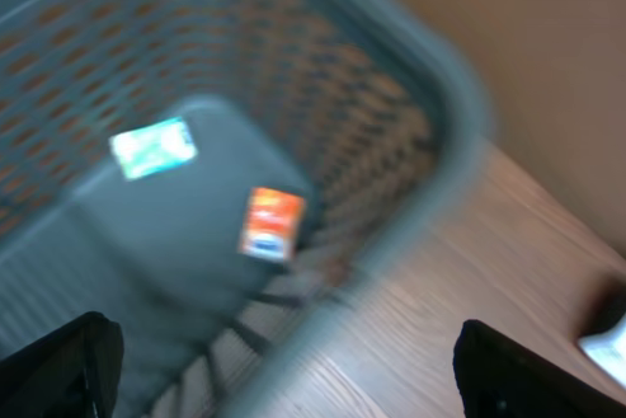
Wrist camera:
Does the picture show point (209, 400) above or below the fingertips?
Point (209, 400) appears below the fingertips in the picture.
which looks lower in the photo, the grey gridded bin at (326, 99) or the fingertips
In the photo, the fingertips appear lower than the grey gridded bin at (326, 99).
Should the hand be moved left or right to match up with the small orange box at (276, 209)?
Left, I think.
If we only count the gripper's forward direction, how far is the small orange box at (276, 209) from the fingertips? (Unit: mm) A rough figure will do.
Around 332 mm to go.
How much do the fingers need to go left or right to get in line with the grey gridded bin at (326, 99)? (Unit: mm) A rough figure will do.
37 mm to the right.
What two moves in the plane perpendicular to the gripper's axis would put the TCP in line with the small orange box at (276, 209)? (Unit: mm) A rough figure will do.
Go 10 mm to the left and 146 mm down.
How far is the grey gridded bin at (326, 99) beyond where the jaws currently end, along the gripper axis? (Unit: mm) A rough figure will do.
Looks like 299 mm.
